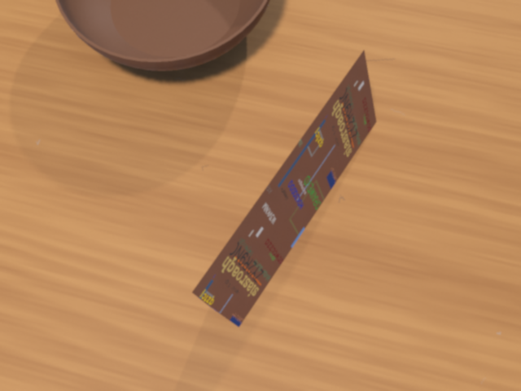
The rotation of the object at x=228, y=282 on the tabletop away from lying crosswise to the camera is 56°.
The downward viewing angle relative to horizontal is 72°.
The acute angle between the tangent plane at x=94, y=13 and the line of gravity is 50°.
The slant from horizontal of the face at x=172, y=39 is 0°.
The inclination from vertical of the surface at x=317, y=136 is 18°.
